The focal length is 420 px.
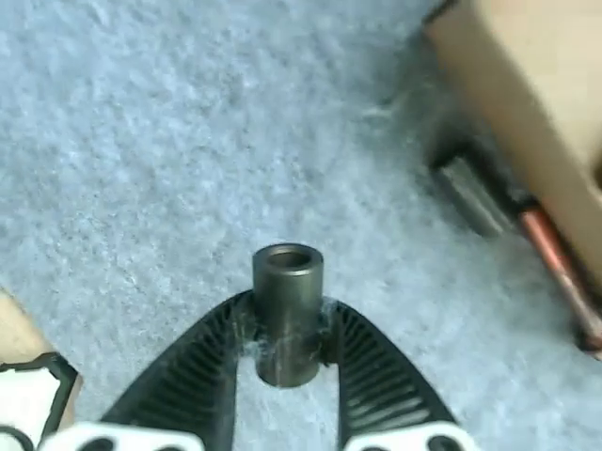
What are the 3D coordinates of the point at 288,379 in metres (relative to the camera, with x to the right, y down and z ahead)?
(-0.006, 0.041, 0.114)

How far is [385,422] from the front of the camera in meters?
0.081

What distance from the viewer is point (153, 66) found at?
15.6 centimetres

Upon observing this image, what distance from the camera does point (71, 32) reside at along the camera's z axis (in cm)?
15.3

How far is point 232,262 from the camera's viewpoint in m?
0.175

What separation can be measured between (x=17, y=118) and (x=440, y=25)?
0.157 metres

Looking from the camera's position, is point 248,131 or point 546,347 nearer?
point 248,131

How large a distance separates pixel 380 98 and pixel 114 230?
0.385 feet

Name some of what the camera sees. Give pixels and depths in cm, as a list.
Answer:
- dark sleeve (287, 277): 10.4 cm

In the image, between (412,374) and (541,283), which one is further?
(541,283)

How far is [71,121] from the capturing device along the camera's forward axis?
16.2cm

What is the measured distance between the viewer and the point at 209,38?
0.505 ft

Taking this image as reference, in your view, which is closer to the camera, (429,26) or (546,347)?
(429,26)

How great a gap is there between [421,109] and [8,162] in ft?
0.527

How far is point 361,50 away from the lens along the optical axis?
0.507 ft

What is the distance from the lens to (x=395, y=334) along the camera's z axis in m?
0.182

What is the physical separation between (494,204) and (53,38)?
171mm

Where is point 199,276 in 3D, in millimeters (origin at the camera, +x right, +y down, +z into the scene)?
(-47, 21, 177)
